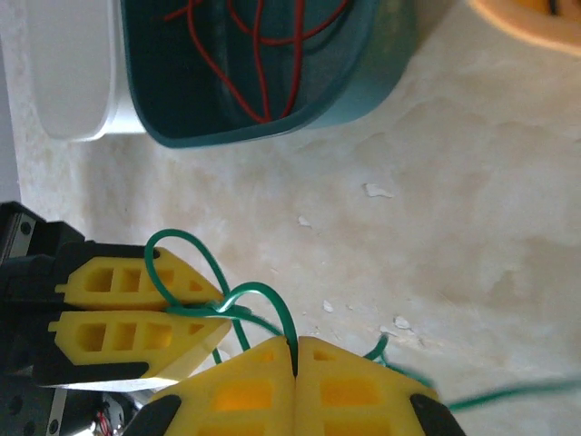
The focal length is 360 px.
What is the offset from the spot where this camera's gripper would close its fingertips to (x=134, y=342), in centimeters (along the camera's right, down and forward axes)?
(-6.1, 1.1, 4.3)

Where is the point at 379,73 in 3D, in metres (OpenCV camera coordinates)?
(0.036, -0.060, 0.144)

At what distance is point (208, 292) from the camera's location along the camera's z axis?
154 mm

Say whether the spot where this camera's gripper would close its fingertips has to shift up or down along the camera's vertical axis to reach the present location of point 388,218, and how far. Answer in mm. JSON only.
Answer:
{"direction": "up", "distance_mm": 37}

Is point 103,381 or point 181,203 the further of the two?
point 181,203

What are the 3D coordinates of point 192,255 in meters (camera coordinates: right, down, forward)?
(-0.084, 0.029, 0.305)

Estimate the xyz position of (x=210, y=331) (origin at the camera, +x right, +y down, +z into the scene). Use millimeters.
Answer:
(-33, 45, 148)

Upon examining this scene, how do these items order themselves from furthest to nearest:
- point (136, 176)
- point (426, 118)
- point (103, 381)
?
point (136, 176) → point (426, 118) → point (103, 381)

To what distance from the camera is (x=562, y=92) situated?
0.449 ft

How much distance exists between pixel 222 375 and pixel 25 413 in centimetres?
12.1

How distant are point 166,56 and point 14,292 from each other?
16.0cm

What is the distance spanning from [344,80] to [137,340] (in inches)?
4.86

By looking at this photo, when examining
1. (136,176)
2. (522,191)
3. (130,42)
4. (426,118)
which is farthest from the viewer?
(136,176)

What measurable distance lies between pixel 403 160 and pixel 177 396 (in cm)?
15.3

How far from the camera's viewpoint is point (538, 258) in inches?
5.83

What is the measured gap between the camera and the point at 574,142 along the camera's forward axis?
136 mm

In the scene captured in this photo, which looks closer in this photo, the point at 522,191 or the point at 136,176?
the point at 522,191

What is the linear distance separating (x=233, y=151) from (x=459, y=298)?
0.571 feet

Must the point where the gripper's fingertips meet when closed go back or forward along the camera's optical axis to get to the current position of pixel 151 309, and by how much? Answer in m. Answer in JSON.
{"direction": "forward", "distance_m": 0.053}

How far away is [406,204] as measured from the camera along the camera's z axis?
0.596 feet

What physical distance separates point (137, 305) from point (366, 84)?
0.420 feet

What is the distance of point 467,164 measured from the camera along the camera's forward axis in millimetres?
161

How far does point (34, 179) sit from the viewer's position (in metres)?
0.55

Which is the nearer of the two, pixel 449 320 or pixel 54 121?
pixel 449 320

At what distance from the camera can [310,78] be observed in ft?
0.67

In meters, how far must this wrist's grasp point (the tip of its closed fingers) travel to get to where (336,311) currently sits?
0.13

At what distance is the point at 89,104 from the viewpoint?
25.8 cm
